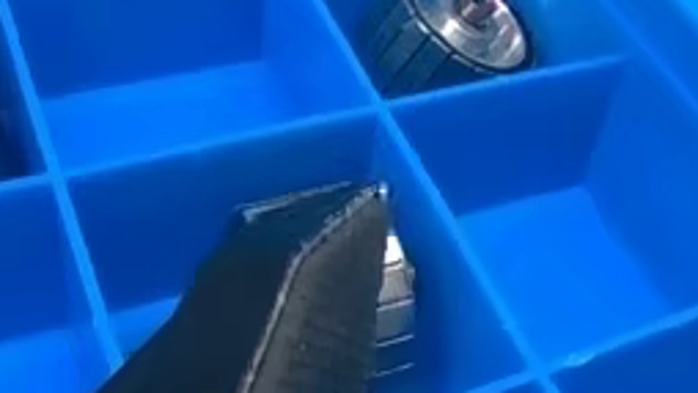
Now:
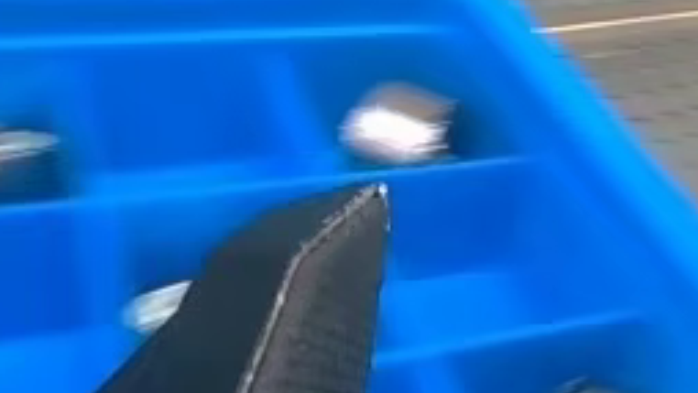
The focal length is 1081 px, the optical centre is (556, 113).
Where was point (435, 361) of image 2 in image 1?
out of view
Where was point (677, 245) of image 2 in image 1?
out of view
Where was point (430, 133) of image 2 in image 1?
out of view
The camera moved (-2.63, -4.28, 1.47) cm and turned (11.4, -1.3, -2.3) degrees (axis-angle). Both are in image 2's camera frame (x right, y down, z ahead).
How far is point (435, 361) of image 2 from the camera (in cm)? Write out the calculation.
Same point in image 1: out of view, so can't triangulate
Depth ≈ 20.9 cm
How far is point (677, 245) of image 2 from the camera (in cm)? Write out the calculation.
Same point in image 1: out of view, so can't triangulate
Depth ≈ 22.9 cm
